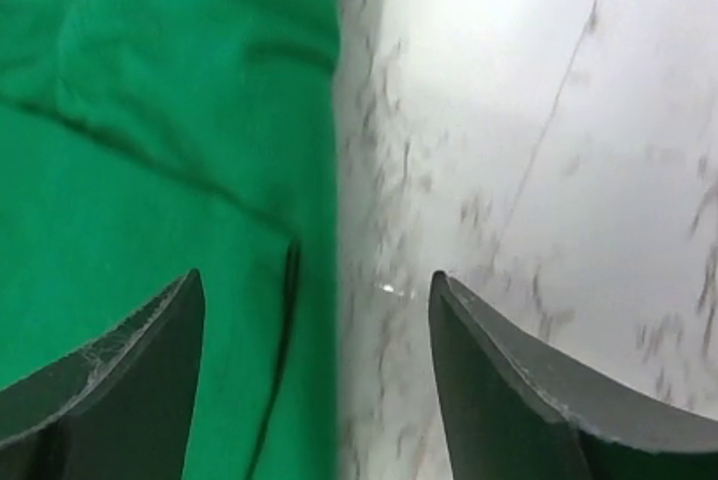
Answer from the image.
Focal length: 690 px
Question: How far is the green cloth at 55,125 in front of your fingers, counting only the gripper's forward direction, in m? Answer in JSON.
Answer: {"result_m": 0.064}

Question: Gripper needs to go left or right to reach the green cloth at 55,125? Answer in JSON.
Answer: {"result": "left"}

